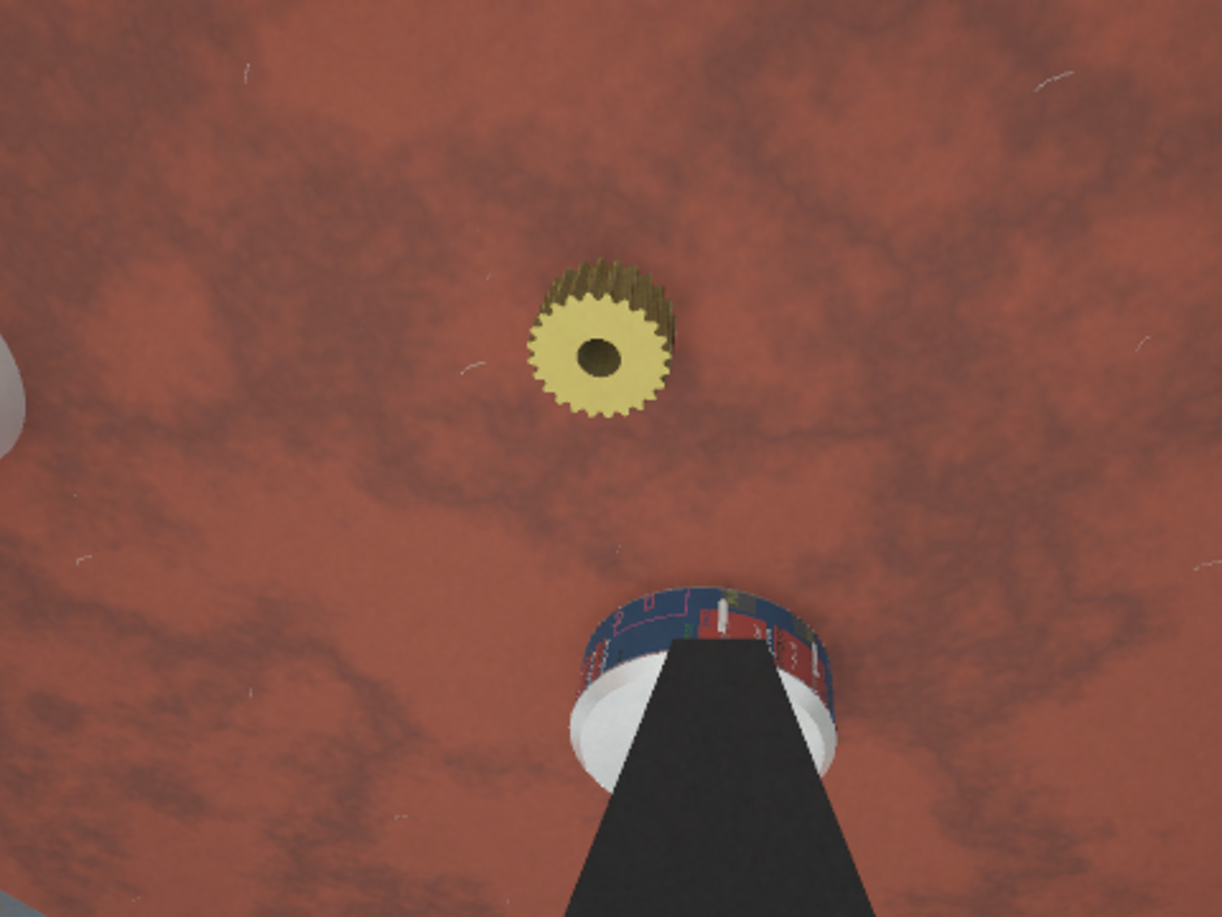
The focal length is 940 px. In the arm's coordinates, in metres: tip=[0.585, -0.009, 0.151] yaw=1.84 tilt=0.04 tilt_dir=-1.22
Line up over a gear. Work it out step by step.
Gear: at (614, 317)
Where the gripper would land: (741, 246)
Offset right in the picture ≈ -0.030 m
Offset up in the picture ≈ -0.009 m
Picture right, in the arm's axes = (cos(yaw), sin(yaw)) = (cos(1.84), sin(1.84)) = (-0.266, 0.964)
Picture up, in the arm's axes = (-sin(yaw), cos(yaw)) = (-0.964, -0.266)
Move = offset right × picture right + offset up × picture up = -0.030 × (-0.266, 0.964) + (-0.009) × (-0.964, -0.266) = (0.017, -0.027) m
Target = tip + move = (0.585, -0.009) + (0.017, -0.027) = (0.602, -0.036) m
Distance to move = √(0.017² + (-0.027)²) = 0.032 m
Lined up already (within 0.02 m)? 0.032 ≥ 0.02, so no
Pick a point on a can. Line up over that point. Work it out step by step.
Can: at (640, 653)
Where the gripper would land: (741, 246)
Offset right in the picture ≈ -0.028 m
Offset up in the picture ≈ -0.117 m
Picture right, in the arm's axes = (cos(yaw), sin(yaw)) = (cos(1.84), sin(1.84)) = (-0.266, 0.964)
Picture up, in the arm's axes = (-sin(yaw), cos(yaw)) = (-0.964, -0.266)
Move = offset right × picture right + offset up × picture up = -0.028 × (-0.266, 0.964) + (-0.117) × (-0.964, -0.266) = (0.120, 0.004) m
Target = tip + move = (0.585, -0.009) + (0.120, 0.004) = (0.705, -0.005) m
Distance to move = √(0.120² + 0.004²) = 0.120 m
Lined up already (within 0.02 m)? 0.120 ≥ 0.02, so no
